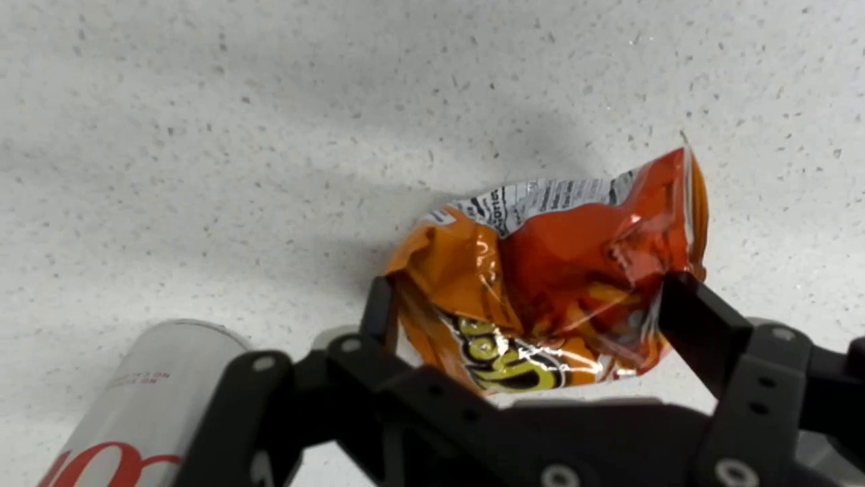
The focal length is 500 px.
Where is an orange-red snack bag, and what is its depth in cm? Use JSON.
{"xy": [527, 269], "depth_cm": 15.4}
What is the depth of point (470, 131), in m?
0.173
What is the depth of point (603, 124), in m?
0.172
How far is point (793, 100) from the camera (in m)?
0.168
